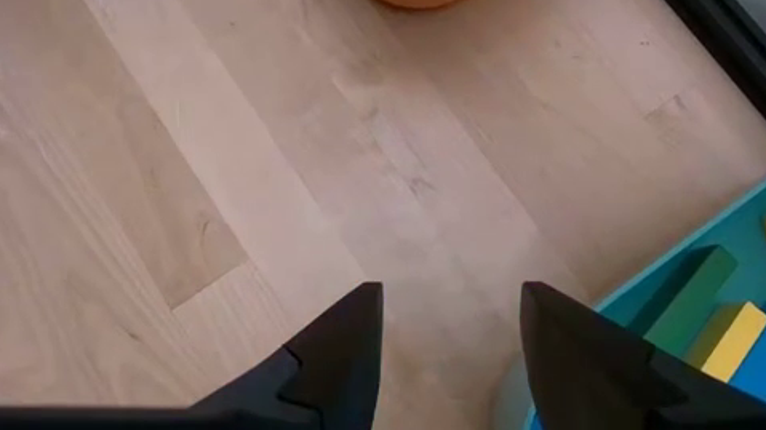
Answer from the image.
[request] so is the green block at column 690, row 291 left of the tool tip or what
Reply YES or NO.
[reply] NO
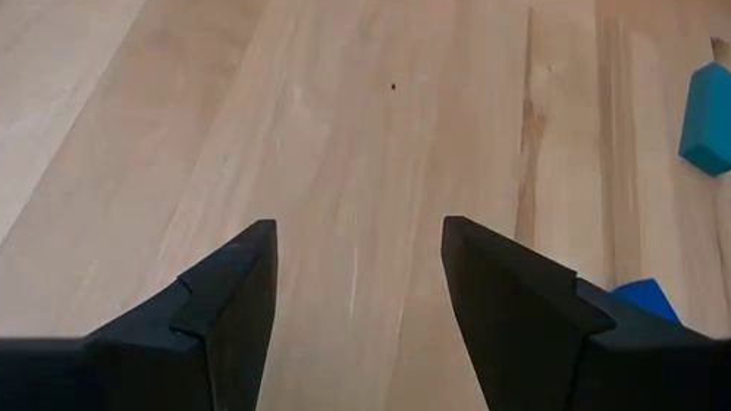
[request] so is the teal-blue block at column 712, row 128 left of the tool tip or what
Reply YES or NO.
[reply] NO
